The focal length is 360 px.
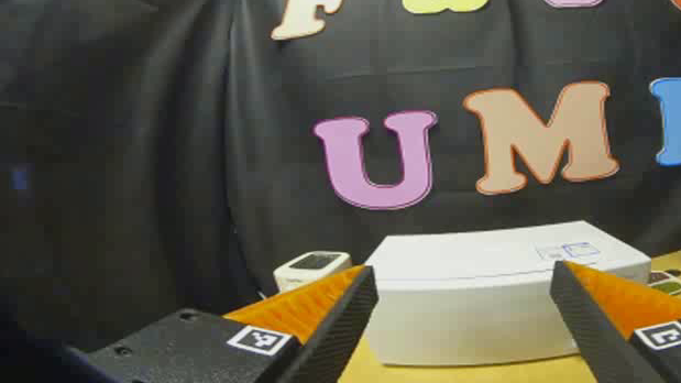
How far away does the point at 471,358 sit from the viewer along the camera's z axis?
475 mm

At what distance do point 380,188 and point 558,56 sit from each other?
55.7 centimetres

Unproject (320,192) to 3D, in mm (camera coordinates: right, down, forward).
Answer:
(-50, 3, 880)

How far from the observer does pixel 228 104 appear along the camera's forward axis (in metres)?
0.930

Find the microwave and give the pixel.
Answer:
(485, 298)

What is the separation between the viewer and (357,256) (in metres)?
0.880

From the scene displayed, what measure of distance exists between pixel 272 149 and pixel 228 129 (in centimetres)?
15.8

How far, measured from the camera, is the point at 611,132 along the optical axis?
617 mm

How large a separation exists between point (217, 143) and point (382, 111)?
49.3 cm

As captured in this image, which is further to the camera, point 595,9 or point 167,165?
point 167,165

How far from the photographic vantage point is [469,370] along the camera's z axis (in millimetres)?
477

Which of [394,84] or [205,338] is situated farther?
[394,84]

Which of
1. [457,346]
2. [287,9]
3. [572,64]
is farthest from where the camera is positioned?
[287,9]

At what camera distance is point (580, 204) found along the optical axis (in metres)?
0.680

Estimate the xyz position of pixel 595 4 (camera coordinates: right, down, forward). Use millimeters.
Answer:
(597, -519, 570)

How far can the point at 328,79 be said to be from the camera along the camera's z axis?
823 millimetres

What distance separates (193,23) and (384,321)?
0.946 metres

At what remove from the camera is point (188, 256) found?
0.892 metres
